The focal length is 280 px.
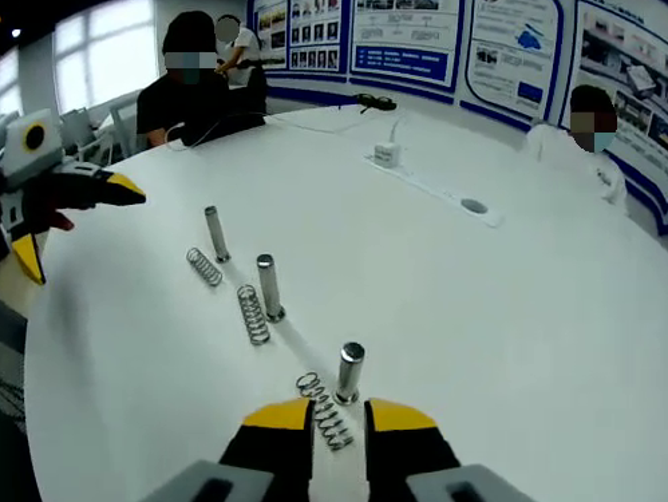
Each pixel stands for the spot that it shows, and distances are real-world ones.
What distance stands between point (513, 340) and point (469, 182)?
323 millimetres

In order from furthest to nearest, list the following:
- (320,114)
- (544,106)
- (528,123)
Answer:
(528,123) > (544,106) > (320,114)

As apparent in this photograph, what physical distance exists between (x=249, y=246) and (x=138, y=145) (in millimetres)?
1046

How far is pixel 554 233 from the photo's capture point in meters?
0.337

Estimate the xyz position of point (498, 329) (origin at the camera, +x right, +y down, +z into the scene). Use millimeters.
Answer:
(140, 65, 204)

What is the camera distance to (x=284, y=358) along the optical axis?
0.604ft

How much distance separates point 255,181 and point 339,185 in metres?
0.126

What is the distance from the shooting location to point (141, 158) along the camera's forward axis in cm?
54.8

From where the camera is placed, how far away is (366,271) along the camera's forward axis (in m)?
0.257

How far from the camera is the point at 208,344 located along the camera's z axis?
7.40 inches

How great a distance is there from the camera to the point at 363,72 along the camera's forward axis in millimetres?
2334

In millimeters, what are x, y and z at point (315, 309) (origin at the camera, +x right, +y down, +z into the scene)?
(-15, 46, 220)

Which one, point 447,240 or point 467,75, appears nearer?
point 447,240

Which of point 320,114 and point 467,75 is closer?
point 320,114

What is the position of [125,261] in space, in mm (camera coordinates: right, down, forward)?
(-238, 8, 257)

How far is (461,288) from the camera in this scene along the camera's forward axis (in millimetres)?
242

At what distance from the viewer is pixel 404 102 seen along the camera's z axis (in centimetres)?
217.2

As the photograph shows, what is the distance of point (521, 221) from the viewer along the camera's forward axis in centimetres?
35.2

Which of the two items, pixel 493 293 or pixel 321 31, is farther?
pixel 321 31

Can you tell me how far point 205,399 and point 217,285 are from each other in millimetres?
107

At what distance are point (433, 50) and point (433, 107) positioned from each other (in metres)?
0.503

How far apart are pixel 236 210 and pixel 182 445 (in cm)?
27.2

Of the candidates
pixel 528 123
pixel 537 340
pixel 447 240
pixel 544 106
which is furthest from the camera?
pixel 528 123
